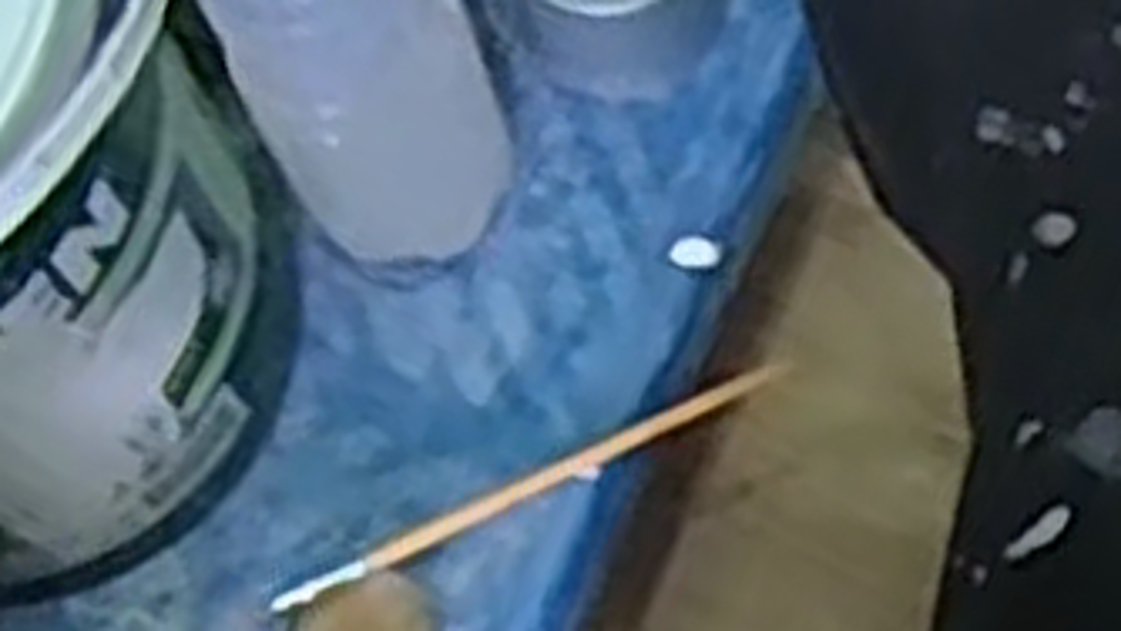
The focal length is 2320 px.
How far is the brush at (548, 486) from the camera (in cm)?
66.0
